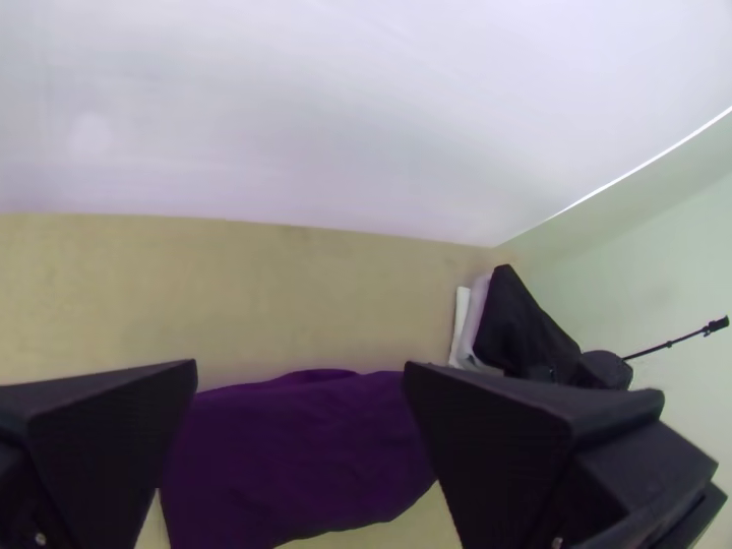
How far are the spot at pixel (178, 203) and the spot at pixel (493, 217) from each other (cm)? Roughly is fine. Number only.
79
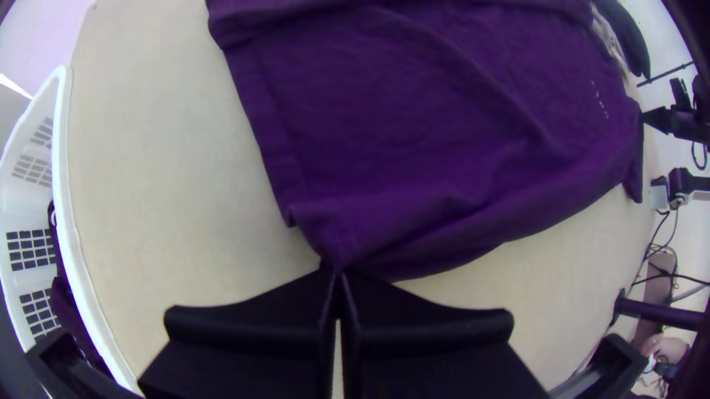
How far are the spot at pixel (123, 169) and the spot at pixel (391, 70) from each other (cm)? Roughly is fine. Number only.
21
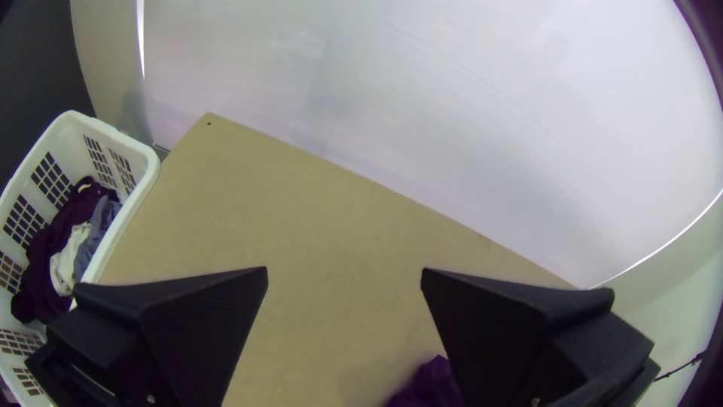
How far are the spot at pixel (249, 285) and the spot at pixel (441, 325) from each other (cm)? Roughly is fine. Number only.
7
